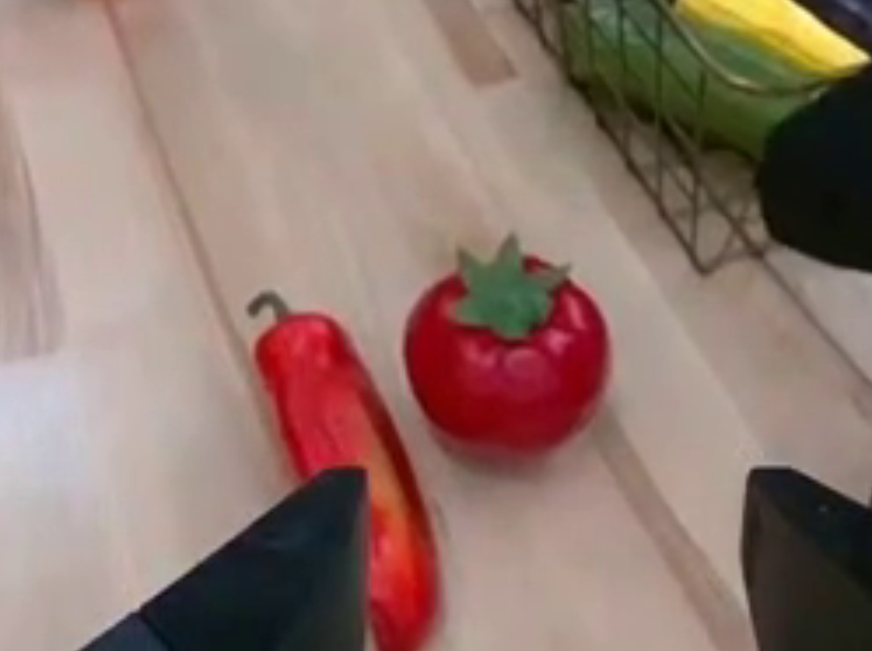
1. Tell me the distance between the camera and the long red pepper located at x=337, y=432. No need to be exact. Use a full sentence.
The long red pepper located at x=337, y=432 appears at a camera distance of 15 inches.
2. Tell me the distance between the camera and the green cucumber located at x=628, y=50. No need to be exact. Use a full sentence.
The green cucumber located at x=628, y=50 appears at a camera distance of 19 inches.
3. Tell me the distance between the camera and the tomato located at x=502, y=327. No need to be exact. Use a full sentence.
The tomato located at x=502, y=327 appears at a camera distance of 14 inches.
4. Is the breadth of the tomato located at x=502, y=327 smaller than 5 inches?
Yes
